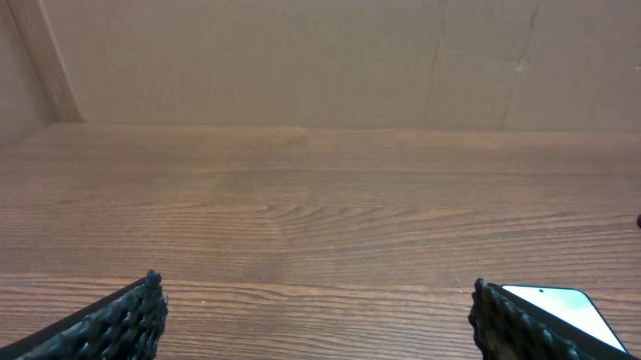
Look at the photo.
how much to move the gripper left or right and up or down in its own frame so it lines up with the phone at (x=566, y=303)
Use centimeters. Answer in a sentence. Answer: To center the phone at (x=566, y=303) on the tool axis, the gripper moves 20.9 centimeters to the right and 14.3 centimeters down.
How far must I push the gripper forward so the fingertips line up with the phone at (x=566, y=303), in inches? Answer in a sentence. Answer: The along-axis distance from the fingertips to the phone at (x=566, y=303) works out to 5.1 inches.
